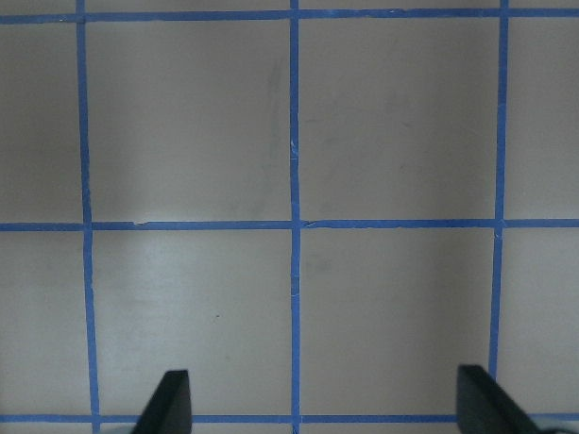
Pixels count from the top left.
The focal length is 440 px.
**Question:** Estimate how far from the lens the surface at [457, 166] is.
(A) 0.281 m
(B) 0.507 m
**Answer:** B

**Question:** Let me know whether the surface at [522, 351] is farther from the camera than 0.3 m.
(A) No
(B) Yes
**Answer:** B

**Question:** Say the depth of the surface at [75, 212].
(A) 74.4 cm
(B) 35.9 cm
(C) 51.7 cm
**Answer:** C

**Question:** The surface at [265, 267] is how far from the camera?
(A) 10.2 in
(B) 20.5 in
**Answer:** B

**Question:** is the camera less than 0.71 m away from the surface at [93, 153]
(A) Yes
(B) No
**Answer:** A

